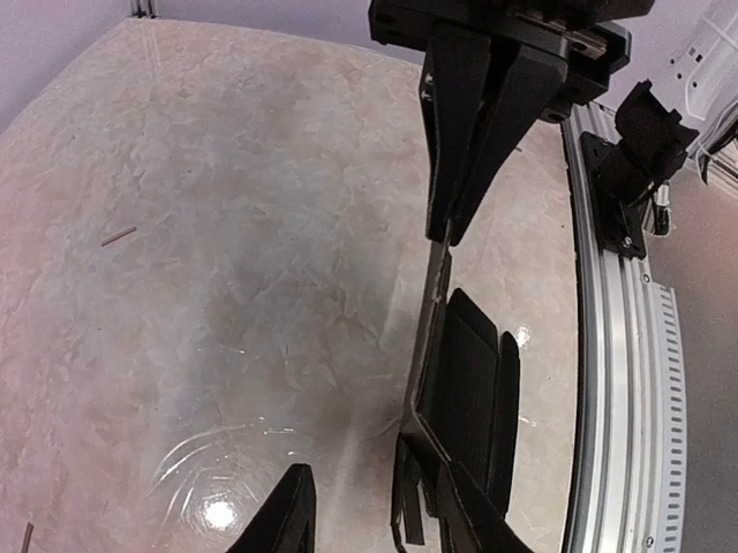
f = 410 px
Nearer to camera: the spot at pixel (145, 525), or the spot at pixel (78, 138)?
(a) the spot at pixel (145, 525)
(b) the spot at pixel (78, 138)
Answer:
a
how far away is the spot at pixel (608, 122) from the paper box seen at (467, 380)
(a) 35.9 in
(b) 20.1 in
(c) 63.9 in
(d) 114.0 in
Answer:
b
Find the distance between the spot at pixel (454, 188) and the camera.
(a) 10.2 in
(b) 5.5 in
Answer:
b
